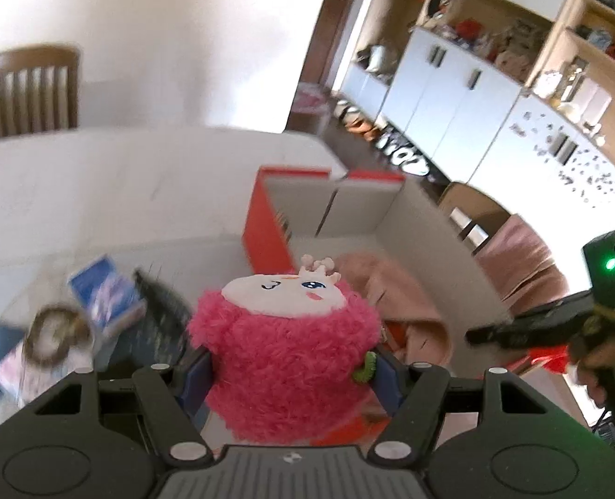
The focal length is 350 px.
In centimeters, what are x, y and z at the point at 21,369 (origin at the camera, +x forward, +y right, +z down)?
(22.9, -26.7, 11.0)

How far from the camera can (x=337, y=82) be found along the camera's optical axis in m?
2.960

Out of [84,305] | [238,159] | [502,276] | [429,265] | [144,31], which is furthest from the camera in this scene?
[144,31]

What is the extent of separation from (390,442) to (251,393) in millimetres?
71

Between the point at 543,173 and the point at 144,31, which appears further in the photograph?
the point at 543,173

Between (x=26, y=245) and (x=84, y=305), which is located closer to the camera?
(x=84, y=305)

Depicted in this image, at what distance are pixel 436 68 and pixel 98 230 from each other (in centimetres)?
233.7

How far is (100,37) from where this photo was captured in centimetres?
85.0

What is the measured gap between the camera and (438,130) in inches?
83.87

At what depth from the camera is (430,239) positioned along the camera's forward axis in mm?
419

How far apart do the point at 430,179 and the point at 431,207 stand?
2118 millimetres

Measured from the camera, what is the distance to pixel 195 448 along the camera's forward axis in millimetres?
57

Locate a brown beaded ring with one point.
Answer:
(57, 334)

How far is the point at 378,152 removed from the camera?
8.225 ft

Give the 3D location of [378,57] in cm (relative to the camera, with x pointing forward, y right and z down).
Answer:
(259.0, 61.1, -162.3)

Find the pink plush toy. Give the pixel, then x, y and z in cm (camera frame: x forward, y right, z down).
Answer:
(287,357), at (11.7, -0.7, 3.8)

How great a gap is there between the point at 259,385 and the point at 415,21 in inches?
111.11

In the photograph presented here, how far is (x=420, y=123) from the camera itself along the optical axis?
226.3 cm

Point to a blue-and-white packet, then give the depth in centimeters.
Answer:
(106, 295), 29.4 centimeters

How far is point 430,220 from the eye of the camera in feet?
1.376
